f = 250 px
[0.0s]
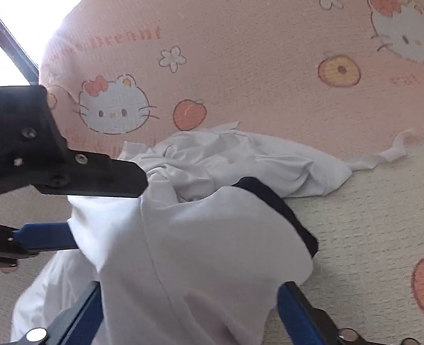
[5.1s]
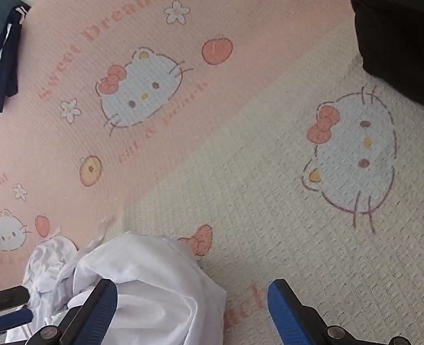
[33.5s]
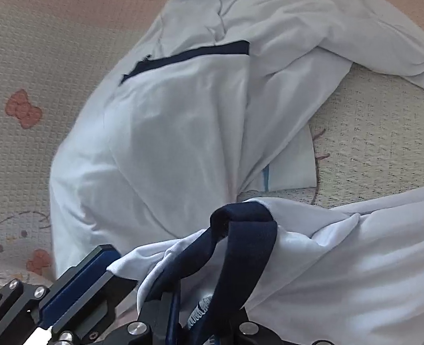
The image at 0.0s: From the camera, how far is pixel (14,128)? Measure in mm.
60 mm
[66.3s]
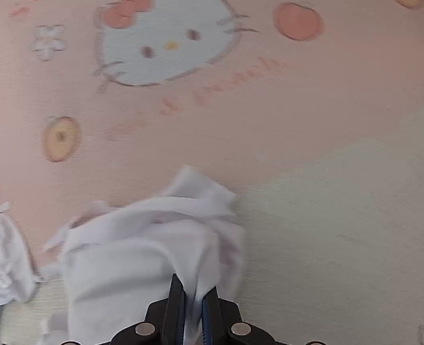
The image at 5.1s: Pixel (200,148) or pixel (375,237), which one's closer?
pixel (375,237)
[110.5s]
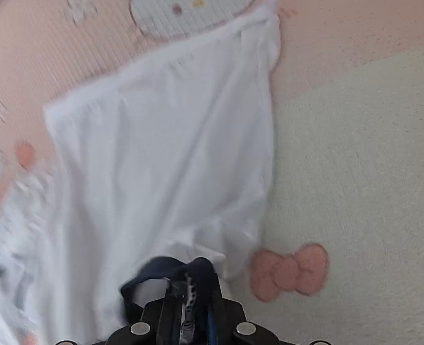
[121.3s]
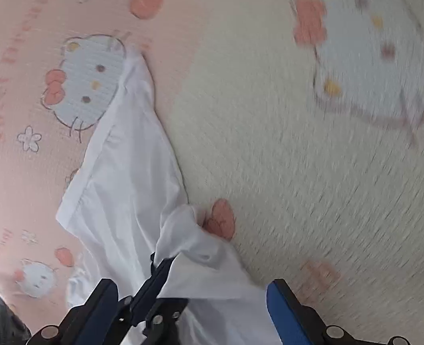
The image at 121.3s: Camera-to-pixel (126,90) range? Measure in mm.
337 mm
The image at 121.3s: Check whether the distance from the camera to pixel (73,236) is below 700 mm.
yes
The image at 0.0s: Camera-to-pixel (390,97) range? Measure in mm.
271 mm
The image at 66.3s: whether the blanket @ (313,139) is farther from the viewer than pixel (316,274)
yes
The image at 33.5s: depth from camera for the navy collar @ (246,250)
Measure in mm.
75 mm
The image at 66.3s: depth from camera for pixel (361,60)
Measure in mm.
257 mm
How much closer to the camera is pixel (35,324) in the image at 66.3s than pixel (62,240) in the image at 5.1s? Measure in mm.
257 mm
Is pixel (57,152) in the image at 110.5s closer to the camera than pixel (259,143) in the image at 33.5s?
no
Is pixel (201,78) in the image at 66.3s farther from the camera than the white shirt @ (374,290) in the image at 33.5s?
yes
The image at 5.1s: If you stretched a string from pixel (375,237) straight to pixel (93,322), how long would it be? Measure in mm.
178 mm
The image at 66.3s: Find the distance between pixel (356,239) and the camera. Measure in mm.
174 mm
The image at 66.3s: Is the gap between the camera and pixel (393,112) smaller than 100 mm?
no
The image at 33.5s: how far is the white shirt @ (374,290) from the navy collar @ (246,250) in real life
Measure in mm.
108 mm
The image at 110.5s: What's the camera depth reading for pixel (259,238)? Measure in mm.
160 mm
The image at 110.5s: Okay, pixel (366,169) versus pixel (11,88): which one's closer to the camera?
pixel (366,169)
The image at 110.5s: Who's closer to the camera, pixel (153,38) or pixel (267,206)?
pixel (267,206)
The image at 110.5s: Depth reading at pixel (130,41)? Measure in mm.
318 mm
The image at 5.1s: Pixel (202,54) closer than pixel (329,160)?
no
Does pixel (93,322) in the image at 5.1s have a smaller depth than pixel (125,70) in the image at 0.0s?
yes
